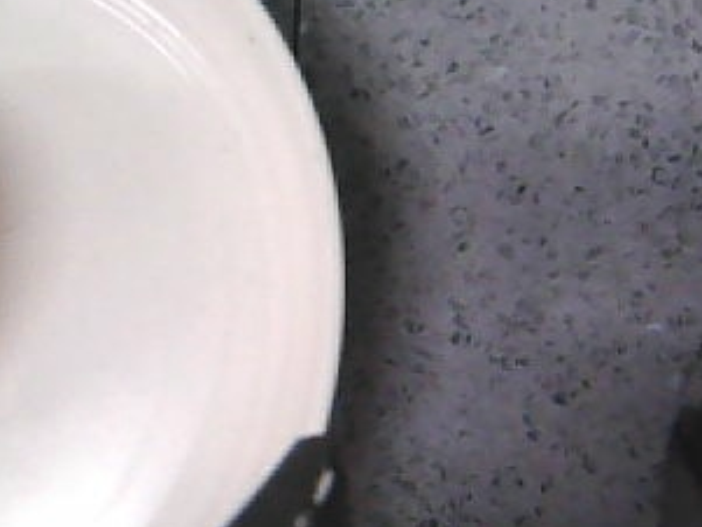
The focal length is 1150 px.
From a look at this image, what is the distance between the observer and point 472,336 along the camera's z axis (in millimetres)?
224

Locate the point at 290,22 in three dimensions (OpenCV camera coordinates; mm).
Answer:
(-13, -51, 245)

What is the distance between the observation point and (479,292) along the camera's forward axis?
0.740 feet

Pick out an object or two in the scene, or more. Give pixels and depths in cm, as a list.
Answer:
- plate [157,250]: 23.8 cm

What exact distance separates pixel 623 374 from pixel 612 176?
0.039 meters

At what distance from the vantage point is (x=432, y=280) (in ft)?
0.748

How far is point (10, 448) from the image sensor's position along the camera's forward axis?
0.778 feet

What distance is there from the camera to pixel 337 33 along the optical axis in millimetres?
242

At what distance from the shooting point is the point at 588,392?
0.218 m

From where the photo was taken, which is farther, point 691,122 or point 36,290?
point 36,290

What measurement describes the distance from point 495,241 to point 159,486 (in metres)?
0.079

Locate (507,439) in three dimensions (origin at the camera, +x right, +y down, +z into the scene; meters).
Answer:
(0.030, 0.034, 0.219)

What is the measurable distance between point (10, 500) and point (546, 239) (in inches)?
4.52

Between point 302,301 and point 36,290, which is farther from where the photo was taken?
point 36,290

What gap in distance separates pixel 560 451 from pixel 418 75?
81mm

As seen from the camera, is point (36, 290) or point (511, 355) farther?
point (36, 290)

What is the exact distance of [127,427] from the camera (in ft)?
0.761

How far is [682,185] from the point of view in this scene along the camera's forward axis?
22.1 centimetres
